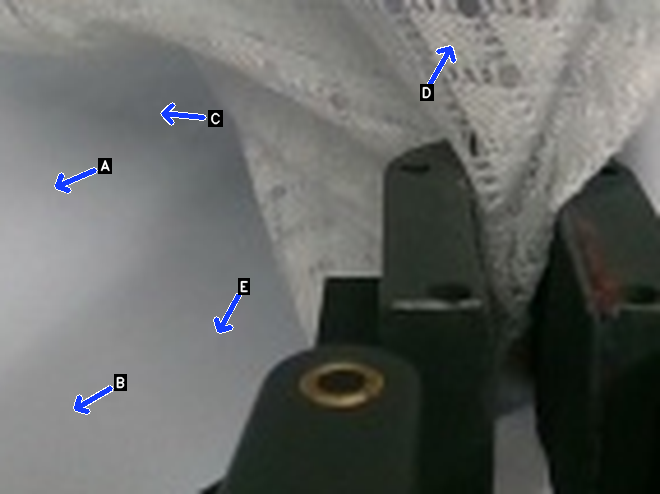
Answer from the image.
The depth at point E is 154 mm.
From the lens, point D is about 92 mm away.
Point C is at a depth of 163 mm.
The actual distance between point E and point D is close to 75 mm.
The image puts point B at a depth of 149 mm.
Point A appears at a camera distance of 157 mm.
